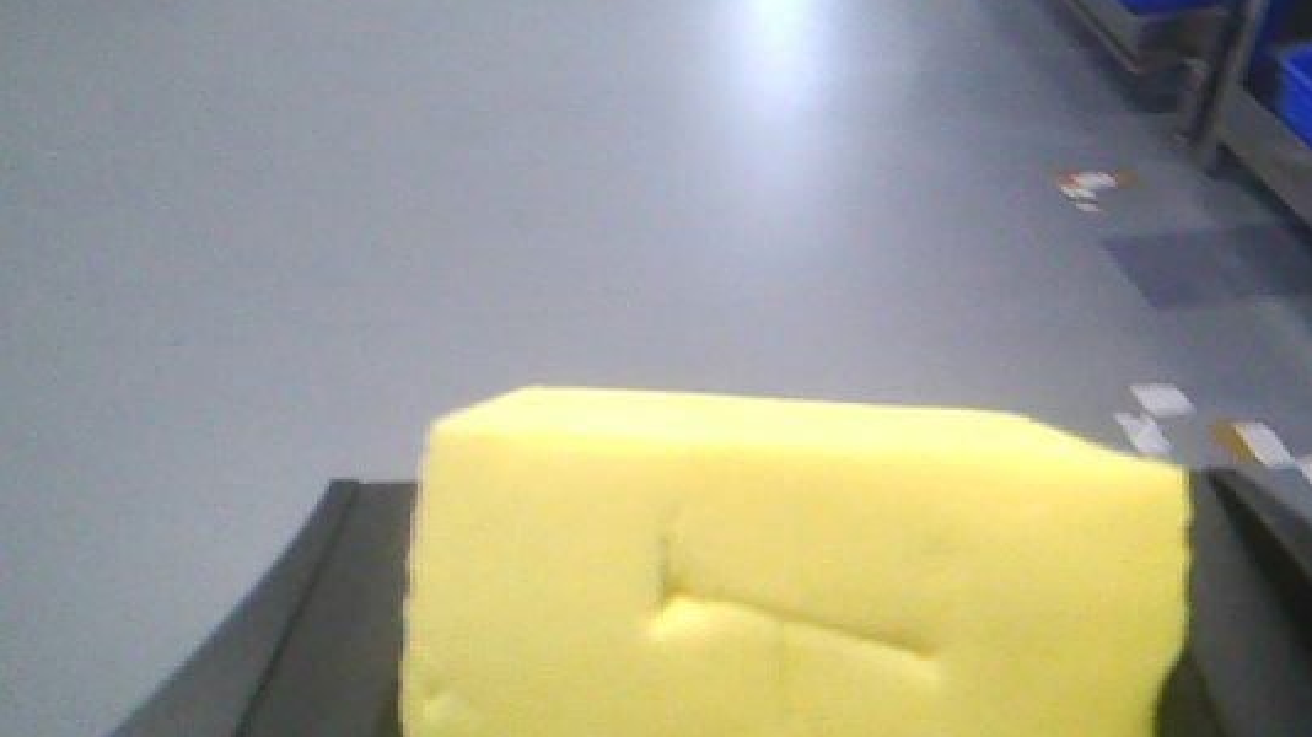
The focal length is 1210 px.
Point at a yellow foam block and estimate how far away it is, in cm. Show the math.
Pixel: (716, 625)
Endpoints: (409, 622), (1183, 622)
Size in the image = 1183 - 409 = 774 px
Actual size ≈ 5.5 cm
Depth = focal length × actual size / size in the image = 1210 × 5.5 / 774 = 8.6 cm
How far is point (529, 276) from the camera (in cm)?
174.3
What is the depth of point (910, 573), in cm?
8.4
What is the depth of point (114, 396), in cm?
149.5
